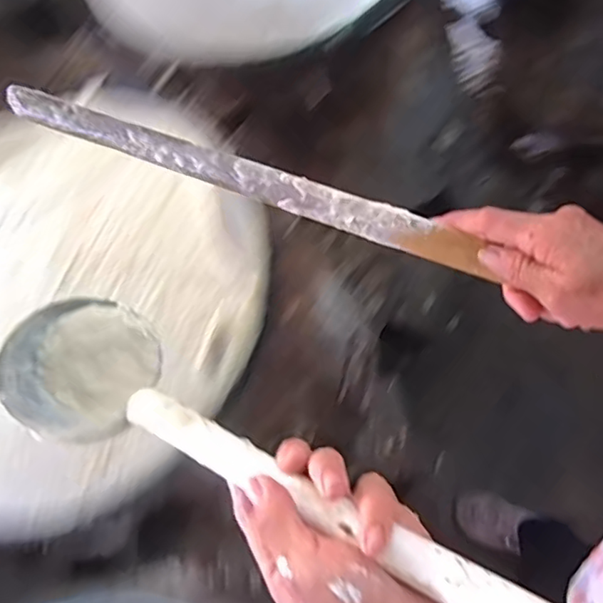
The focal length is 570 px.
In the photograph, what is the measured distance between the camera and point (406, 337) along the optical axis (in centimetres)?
114.0

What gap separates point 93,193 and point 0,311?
12.9 cm

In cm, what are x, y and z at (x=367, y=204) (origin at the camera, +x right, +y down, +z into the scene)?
(4.4, -5.9, 35.0)

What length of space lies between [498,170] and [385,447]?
1.883ft

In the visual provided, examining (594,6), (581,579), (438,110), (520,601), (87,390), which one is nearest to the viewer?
(520,601)

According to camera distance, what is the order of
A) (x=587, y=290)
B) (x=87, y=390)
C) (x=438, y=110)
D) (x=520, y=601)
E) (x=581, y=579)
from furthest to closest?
(x=438, y=110)
(x=581, y=579)
(x=87, y=390)
(x=587, y=290)
(x=520, y=601)

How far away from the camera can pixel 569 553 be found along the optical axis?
38.74 inches

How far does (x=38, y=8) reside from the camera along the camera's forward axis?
1.258 metres

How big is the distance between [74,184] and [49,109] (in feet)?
0.708

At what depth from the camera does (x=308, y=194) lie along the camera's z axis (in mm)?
357

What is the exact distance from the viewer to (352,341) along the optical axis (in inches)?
31.81

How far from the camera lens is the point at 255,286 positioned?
19.67 inches

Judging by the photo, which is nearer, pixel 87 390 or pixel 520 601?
pixel 520 601

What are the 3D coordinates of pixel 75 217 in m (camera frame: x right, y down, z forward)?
(-0.195, -0.075, 0.574)

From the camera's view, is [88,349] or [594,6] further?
[594,6]

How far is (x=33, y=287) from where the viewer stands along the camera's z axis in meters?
0.566

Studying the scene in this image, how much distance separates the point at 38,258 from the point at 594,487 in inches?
44.98

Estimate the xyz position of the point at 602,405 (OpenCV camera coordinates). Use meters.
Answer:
(0.667, 0.232, 1.147)

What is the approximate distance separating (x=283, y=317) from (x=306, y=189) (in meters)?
0.249

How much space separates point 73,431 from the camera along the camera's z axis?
372 mm

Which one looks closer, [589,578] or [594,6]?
[589,578]

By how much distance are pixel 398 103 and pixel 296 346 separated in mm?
352

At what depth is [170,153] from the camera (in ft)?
1.208
